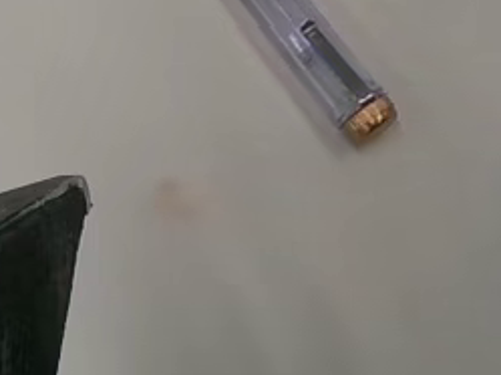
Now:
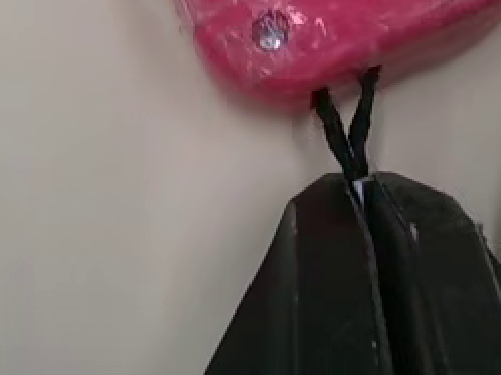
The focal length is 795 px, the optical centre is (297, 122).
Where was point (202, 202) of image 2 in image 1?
out of view
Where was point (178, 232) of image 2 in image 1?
out of view
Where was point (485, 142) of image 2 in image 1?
out of view
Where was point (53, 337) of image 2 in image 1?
out of view
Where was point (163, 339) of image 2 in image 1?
out of view
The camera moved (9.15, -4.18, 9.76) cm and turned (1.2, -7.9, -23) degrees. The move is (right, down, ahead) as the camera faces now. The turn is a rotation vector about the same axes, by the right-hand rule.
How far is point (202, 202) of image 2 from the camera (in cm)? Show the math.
In image 1: out of view, so can't triangulate
Depth ≈ 10.8 cm
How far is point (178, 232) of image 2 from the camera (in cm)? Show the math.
In image 1: out of view, so can't triangulate
Depth ≈ 10.7 cm
